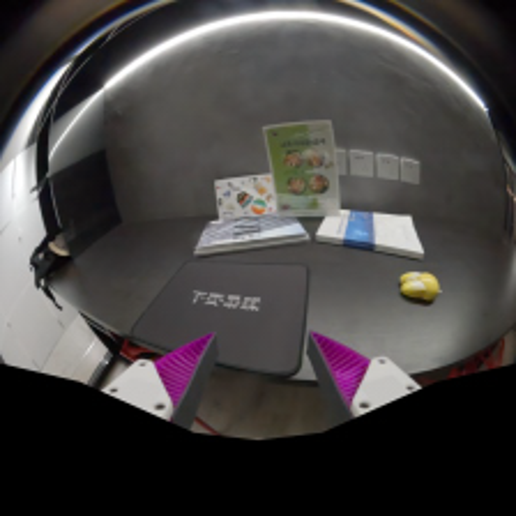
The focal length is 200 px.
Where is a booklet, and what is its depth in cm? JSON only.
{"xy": [249, 231], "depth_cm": 58.9}
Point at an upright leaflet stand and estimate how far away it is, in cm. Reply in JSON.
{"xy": [298, 167], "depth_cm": 57.5}
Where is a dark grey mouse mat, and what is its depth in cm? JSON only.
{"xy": [226, 316], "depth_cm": 32.0}
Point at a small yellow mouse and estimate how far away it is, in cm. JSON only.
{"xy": [418, 286], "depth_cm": 27.7}
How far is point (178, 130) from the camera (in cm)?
65.3
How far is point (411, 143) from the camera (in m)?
0.47
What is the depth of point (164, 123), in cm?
64.2
